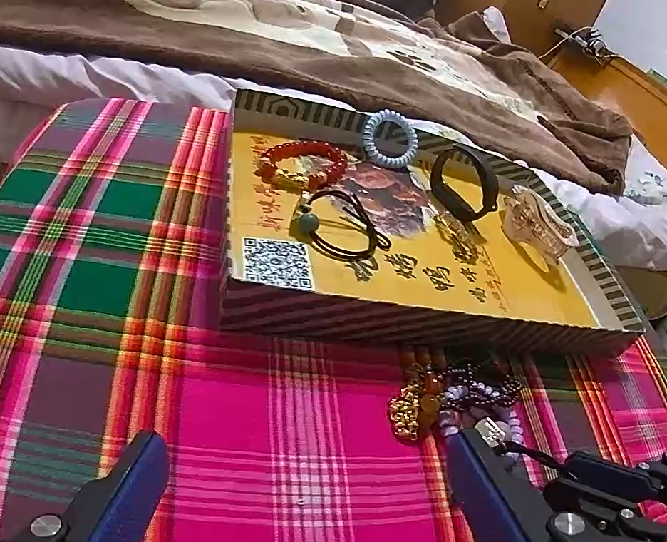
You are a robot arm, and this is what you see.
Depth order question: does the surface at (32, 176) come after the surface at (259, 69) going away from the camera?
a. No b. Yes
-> a
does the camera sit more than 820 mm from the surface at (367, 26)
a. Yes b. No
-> a
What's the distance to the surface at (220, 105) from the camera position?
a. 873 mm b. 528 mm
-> b
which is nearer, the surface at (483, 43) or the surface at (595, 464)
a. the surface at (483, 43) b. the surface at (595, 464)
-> b
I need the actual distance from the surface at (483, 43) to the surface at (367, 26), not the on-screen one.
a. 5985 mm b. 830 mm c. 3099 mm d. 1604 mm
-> b
